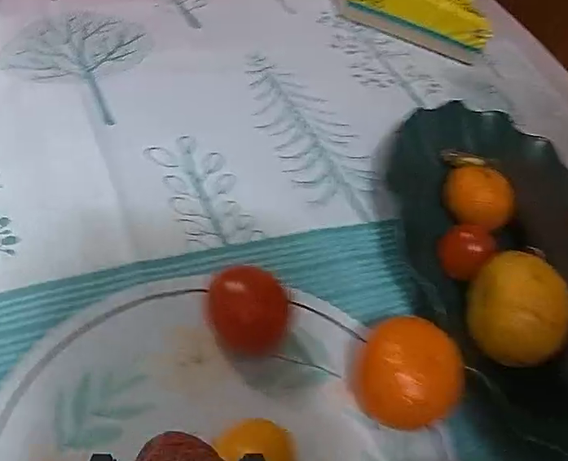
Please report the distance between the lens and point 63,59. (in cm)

Depth: 27 cm.

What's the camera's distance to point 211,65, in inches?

Looks like 12 in.

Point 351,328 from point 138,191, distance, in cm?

Approximately 11 cm.

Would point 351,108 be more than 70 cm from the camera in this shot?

No.

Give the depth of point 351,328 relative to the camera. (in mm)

219 mm from the camera.

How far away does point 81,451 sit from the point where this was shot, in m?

0.15 m or so.

